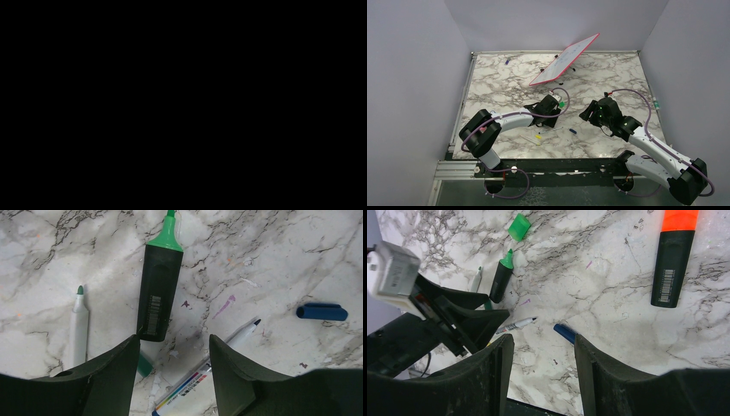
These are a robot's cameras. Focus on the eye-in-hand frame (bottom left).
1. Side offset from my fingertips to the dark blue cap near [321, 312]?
5 inches right
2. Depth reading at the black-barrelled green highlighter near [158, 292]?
5 inches
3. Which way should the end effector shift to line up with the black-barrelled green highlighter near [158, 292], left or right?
Left
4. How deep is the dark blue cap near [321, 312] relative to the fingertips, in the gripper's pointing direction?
1 inch
